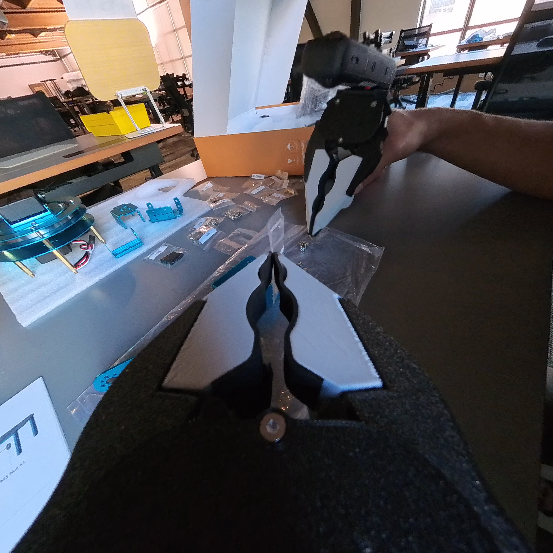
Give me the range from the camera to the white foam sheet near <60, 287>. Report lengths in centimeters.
about 31.1 centimeters
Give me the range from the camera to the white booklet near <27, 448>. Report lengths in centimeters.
about 17.4 centimeters
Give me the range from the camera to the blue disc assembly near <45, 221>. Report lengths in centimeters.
about 29.5 centimeters
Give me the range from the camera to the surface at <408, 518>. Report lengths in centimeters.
about 4.0 centimeters
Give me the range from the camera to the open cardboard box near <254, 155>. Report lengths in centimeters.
about 48.6 centimeters
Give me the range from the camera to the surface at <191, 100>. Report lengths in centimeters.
about 318.8 centimeters
